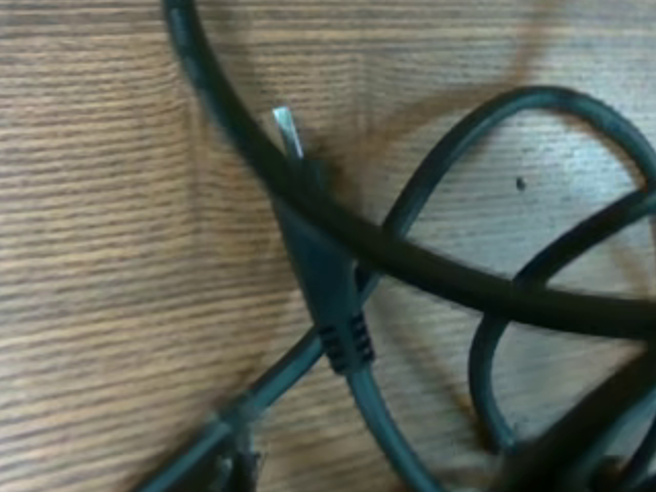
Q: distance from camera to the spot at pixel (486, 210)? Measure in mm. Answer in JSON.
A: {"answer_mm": 162}
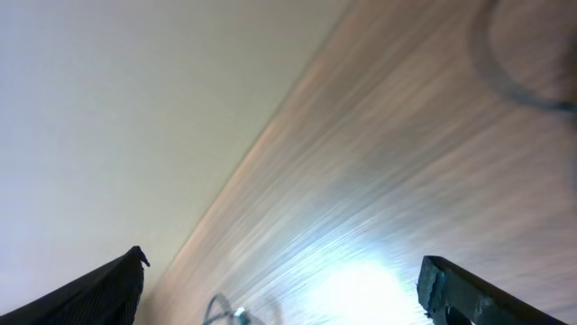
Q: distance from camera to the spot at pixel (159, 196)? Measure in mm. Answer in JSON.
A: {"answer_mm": 620}
